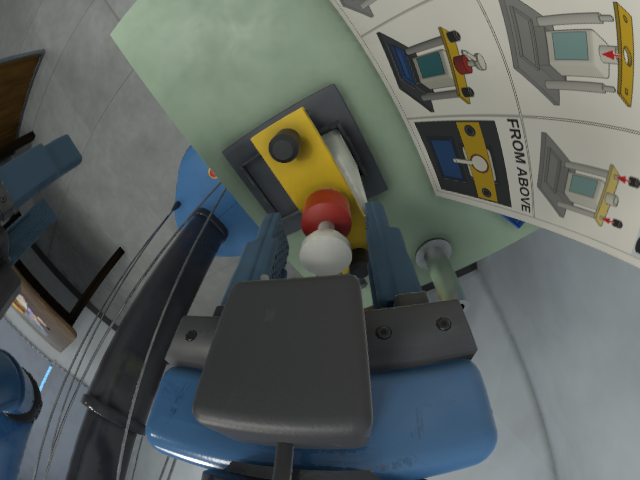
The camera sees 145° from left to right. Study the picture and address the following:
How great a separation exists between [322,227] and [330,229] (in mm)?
15

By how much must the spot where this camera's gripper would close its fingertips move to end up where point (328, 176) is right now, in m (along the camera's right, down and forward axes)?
(0.003, -0.034, 0.010)

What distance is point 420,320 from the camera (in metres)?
0.07

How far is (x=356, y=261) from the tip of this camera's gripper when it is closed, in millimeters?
48

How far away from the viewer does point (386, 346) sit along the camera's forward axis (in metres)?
0.06

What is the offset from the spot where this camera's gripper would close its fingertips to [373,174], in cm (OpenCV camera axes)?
(5.9, -6.7, 12.4)

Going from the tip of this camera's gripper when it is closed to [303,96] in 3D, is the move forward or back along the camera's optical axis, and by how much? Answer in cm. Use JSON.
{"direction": "forward", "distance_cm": 8.4}

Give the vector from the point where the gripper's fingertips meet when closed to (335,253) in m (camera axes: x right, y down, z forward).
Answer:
(0.005, 0.016, -0.025)

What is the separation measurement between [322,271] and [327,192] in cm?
5.3

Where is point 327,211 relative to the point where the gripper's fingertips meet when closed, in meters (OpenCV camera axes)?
(0.001, -0.008, -0.007)

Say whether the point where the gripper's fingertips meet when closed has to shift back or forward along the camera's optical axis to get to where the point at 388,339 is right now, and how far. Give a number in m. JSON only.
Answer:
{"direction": "back", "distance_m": 0.095}

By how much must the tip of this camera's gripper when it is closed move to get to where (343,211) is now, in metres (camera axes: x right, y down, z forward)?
(0.011, -0.009, -0.006)

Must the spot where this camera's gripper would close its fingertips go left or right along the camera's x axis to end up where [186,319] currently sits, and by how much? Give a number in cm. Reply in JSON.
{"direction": "left", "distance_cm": 5.0}

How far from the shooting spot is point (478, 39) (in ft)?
0.36

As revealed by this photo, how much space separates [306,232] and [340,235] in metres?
0.04

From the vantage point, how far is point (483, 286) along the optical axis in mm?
1243

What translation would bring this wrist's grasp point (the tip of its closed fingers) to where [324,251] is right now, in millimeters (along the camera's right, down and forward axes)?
(-1, 15, -26)

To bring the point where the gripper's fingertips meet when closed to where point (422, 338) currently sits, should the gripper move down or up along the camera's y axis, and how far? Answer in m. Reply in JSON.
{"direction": "down", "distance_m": 0.035}

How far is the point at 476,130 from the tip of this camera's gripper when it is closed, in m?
0.16

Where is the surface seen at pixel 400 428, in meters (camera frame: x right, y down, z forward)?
(0.018, 0.041, 0.043)
